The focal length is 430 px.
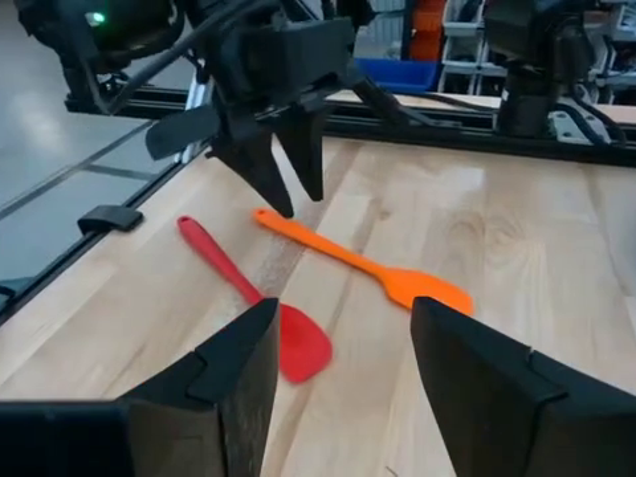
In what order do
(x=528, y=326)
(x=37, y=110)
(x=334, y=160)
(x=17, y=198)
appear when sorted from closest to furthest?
(x=528, y=326), (x=334, y=160), (x=17, y=198), (x=37, y=110)

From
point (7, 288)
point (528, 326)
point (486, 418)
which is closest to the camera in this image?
point (486, 418)

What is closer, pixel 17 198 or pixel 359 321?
pixel 359 321

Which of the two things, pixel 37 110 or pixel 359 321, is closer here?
pixel 359 321

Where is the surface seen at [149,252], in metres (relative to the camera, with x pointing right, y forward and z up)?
(-0.146, 0.364, -0.012)

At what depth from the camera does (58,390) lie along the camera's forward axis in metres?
0.256

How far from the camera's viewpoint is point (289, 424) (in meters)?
0.237

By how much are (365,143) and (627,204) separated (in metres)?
0.272

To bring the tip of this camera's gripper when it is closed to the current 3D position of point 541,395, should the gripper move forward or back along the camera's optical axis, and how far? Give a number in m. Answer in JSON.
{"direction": "back", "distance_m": 0.049}

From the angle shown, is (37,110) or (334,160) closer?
(334,160)

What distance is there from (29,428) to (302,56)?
271 mm

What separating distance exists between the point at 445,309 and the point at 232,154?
248mm

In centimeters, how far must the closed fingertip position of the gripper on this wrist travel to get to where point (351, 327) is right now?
18.8

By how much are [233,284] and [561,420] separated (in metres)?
0.288

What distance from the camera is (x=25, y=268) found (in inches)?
64.92

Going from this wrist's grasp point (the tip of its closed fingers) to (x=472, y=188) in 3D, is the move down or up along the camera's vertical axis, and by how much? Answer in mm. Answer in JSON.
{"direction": "up", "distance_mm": 69}

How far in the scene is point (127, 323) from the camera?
0.299 meters

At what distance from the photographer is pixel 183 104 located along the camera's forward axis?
24.56 inches

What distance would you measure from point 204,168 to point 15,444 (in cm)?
47.2

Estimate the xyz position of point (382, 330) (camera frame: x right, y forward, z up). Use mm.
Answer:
(43, 290, -62)

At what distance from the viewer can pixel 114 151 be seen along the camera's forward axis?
8.296ft

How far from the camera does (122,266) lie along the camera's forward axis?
1.149 feet

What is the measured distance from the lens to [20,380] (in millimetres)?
262

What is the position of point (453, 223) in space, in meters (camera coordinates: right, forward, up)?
(0.120, 0.385, 0.013)

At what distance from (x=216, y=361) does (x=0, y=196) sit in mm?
2562

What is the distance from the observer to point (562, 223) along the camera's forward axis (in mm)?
382

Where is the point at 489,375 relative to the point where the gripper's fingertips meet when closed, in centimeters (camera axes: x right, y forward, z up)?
(2.1, -3.9, -0.3)
